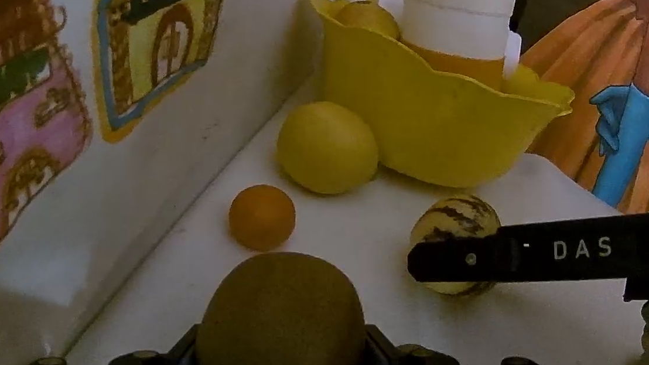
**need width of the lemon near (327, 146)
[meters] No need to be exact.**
0.06 meters

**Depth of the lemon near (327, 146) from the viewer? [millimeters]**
241 millimeters

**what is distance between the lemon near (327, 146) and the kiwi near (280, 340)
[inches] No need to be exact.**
6 inches

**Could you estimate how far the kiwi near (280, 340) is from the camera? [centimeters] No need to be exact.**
11 centimeters

